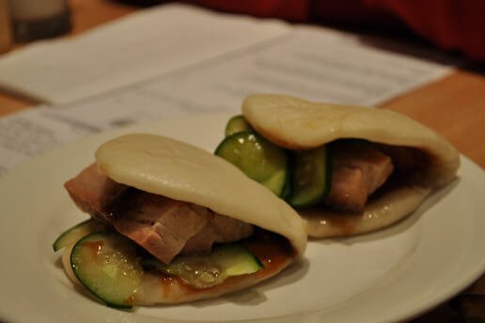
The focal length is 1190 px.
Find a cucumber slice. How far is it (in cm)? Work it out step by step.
Pixel: (211, 265)
Edge pixels: (144, 265), (260, 261)
Span in pixels = sqrt((260 - 144)^2 + (265 - 261)^2) = 116 px
Actual span: about 4.5 cm
Distance = focal length * actual span / span in pixels = 1190 * 4.5 / 116 = 46.2 cm
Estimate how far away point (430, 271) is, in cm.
44.4
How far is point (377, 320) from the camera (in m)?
0.408
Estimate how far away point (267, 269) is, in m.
0.464
